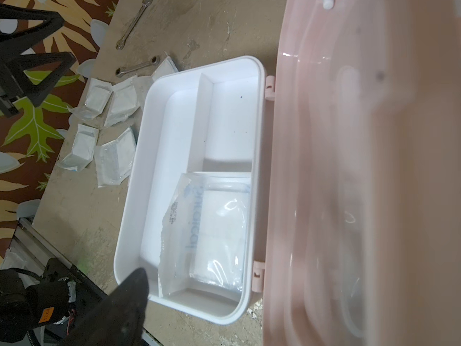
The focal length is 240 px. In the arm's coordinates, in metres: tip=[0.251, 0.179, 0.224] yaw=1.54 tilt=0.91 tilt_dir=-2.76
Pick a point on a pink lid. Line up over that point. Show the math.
Pink lid: at (379, 280)
Where the gripper would land: (305, 262)
Error right in the picture ≈ 0.047 m
Error up in the picture ≈ 0.004 m
Picture right, in the arm's axes = (cos(yaw), sin(yaw)) = (cos(1.54), sin(1.54)) = (0.031, 1.000)
Picture up, in the arm's axes = (-sin(yaw), cos(yaw)) = (-1.000, 0.031)
Move = error right · picture right + error up · picture up = 0.047 · (0.031, 1.000) + 0.004 · (-1.000, 0.031) = (-0.003, 0.047) m
New position = tip + move = (0.251, 0.179) + (-0.003, 0.047) = (0.248, 0.226) m
Distance to move = √((-0.003)² + 0.047²) = 0.047 m
Lined up before moving (within 0.02 m)? 0.047 ≥ 0.02, so no
